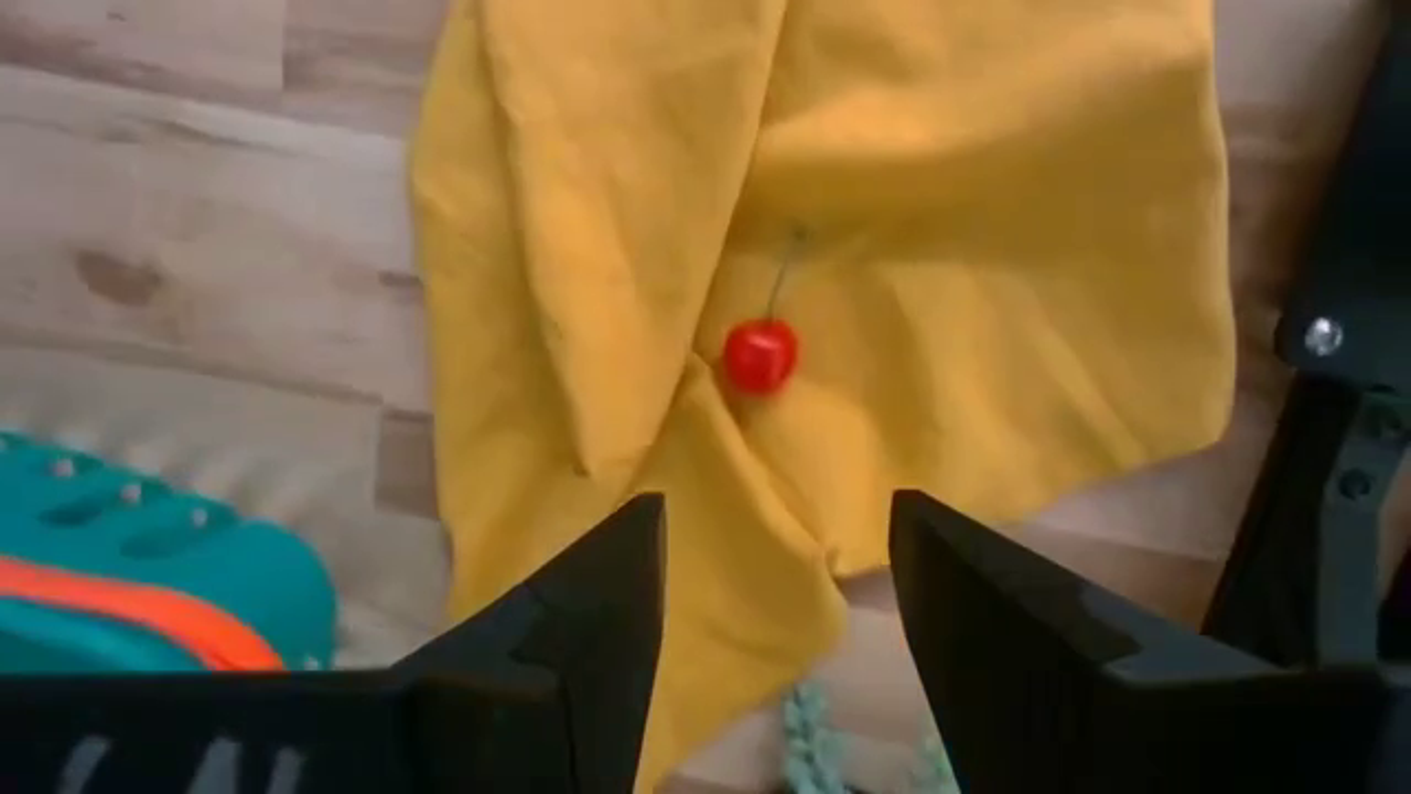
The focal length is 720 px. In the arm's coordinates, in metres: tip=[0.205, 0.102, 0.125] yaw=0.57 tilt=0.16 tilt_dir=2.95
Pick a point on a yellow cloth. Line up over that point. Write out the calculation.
Yellow cloth: at (882, 243)
Where the gripper would land: (797, 361)
Gap right in the picture ≈ 0.026 m
Gap up in the picture ≈ 0.037 m
Picture right, in the arm's axes = (cos(yaw), sin(yaw)) = (cos(0.57), sin(0.57)) = (0.842, 0.540)
Picture up, in the arm's axes = (-sin(yaw), cos(yaw)) = (-0.540, 0.842)
Move = gap right × picture right + gap up × picture up = 0.026 × (0.842, 0.540) + 0.037 × (-0.540, 0.842) = (0.002, 0.045) m
Goal = tip + move = (0.205, 0.102) + (0.002, 0.045) = (0.207, 0.147) m
Length of the move = √(0.002² + 0.045²) = 0.045 m
Lined up before the move (within 0.02 m)? 0.045 ≥ 0.02, so no
